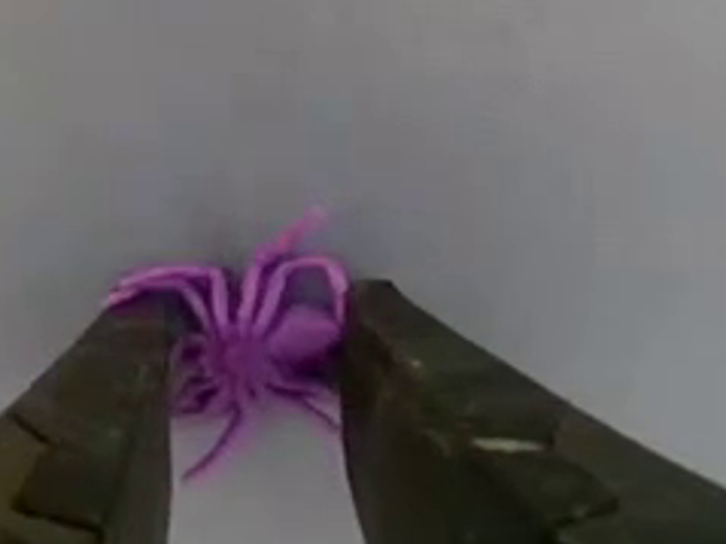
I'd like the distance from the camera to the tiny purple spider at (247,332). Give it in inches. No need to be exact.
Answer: Its depth is about 4in.
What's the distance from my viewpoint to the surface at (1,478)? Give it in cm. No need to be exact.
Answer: About 6cm from the camera.
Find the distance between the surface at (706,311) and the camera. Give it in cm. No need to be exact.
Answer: About 11cm from the camera.
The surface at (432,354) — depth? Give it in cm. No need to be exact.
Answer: Around 9cm.
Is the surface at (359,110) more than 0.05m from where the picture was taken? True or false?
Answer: true
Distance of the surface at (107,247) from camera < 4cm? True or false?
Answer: false
